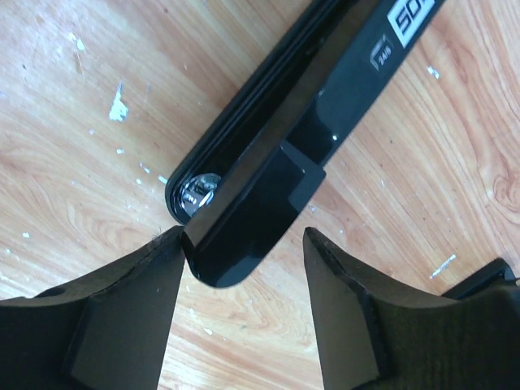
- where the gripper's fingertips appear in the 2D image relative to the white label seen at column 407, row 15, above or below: below
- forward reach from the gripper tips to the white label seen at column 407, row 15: 0.04 m
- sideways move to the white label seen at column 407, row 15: 0.06 m right
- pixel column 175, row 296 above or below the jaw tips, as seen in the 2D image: below
